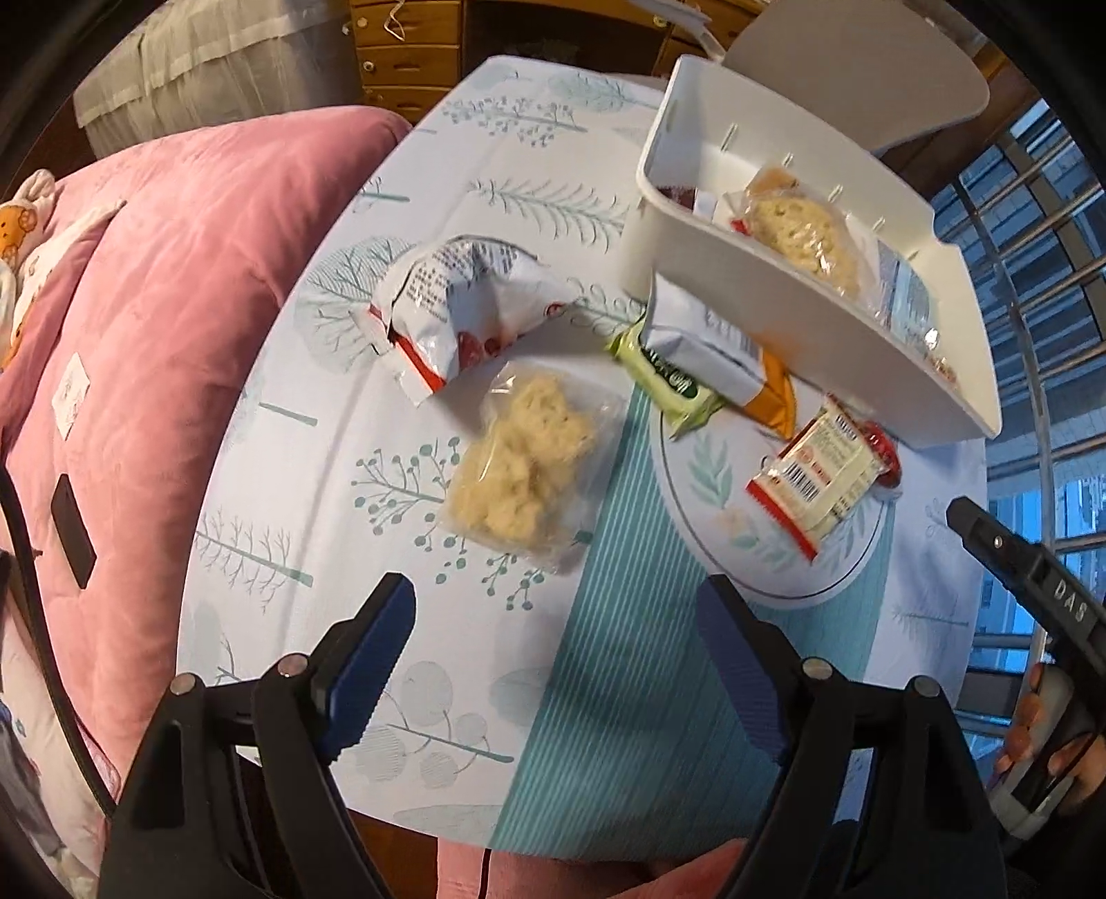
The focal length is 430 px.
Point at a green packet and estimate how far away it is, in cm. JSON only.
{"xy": [685, 404], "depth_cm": 21.1}
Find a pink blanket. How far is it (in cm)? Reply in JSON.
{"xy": [201, 335], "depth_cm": 32.6}
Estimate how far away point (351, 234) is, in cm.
22.7
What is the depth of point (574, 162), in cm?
26.3
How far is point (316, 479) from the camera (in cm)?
19.7
